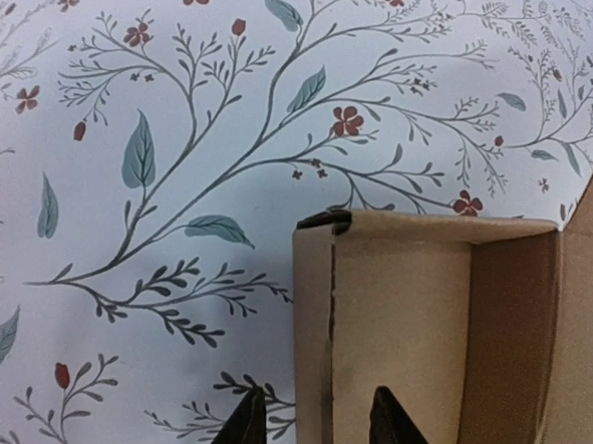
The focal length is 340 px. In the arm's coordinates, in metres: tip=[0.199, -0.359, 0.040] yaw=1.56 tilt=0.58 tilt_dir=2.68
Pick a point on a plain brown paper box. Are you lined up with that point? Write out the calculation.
Plain brown paper box: pixel (500, 326)
Where the gripper would land: (315, 398)
Gap right in the picture ≈ 0.090 m
Gap up in the picture ≈ 0.013 m
Picture right, in the arm's axes = (cos(yaw), sin(yaw)) = (cos(1.56), sin(1.56)) = (0.011, 1.000)
Picture up, in the arm's axes = (-sin(yaw), cos(yaw)) = (-1.000, 0.011)
Move = gap right * picture right + gap up * picture up = 0.090 * (0.011, 1.000) + 0.013 * (-1.000, 0.011) = (-0.012, 0.090) m
Target = tip + move = (0.199, -0.359) + (-0.012, 0.090) = (0.187, -0.269) m
Length of the move = sqrt((-0.012)^2 + 0.090^2) = 0.091 m
Lined up (within 0.02 m)? 0.091 >= 0.02, so no
